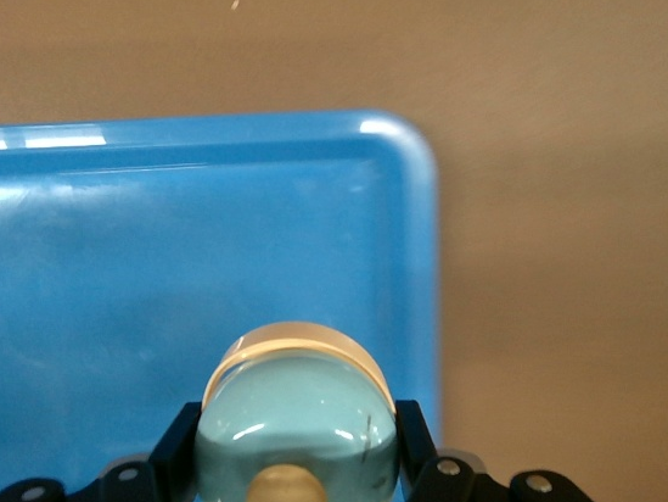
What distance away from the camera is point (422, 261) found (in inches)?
9.78

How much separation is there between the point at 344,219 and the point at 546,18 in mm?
159

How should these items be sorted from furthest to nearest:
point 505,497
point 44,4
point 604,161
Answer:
point 604,161 > point 44,4 > point 505,497

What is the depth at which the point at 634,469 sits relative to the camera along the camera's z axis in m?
0.316

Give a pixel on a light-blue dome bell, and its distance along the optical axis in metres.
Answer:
[296, 412], 0.127 metres

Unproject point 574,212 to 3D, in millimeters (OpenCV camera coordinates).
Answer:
(144, -23, 281)

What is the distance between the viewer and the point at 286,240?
0.887 feet

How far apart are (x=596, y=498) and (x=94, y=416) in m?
0.332

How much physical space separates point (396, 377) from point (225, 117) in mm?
173

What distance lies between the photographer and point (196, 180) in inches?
10.30

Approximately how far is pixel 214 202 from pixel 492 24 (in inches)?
7.22

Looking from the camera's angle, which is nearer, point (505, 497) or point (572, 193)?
point (505, 497)

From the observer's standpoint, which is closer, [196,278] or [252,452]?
[252,452]

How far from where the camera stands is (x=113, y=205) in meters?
0.261

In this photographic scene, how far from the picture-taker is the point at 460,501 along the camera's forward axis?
0.100 metres

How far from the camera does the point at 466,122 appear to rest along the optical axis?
0.879ft

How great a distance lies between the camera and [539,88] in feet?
0.876

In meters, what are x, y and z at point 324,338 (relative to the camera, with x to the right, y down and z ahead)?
(-0.003, 0.028, 0.153)
